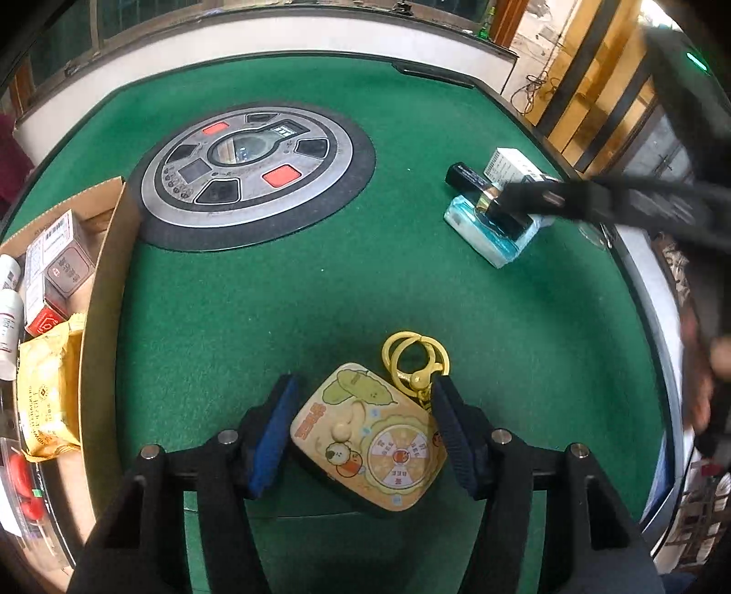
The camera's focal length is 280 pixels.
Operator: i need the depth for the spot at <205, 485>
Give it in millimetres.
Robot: 51
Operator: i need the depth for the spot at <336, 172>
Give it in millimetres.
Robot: 183
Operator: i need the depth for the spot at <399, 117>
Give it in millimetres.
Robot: 253
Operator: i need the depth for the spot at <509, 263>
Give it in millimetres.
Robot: 174
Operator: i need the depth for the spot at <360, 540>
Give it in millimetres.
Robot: 89
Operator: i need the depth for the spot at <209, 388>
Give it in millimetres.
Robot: 107
